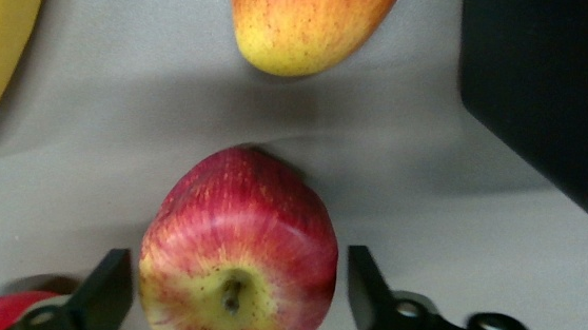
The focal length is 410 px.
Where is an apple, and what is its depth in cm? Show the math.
Pixel: (238, 256)
Edge pixels: (141, 250), (337, 250)
Size in the image = 337 − 141 = 196 px
Real size ≈ 6.4 cm
Distance = focal length × real size ÷ size in the image = 410 × 6.4 ÷ 196 = 13.4 cm
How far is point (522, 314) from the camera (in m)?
0.194
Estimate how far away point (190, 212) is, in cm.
12.6
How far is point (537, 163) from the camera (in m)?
0.116
